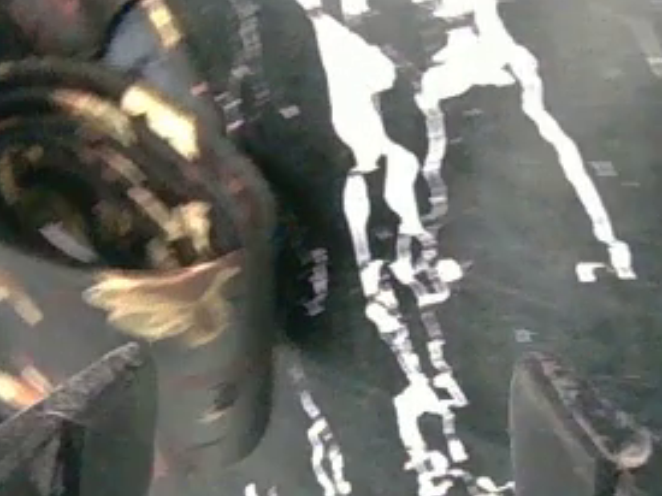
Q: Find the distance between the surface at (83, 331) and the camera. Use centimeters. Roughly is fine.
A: The depth is 22 centimeters.
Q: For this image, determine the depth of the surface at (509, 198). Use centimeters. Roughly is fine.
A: Around 19 centimeters.
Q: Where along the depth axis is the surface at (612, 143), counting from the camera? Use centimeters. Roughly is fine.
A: That's 17 centimeters.
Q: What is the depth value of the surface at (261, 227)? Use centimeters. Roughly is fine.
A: Close to 23 centimeters.
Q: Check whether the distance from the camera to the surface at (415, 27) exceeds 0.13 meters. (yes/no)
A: yes
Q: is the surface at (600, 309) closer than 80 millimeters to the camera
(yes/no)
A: no
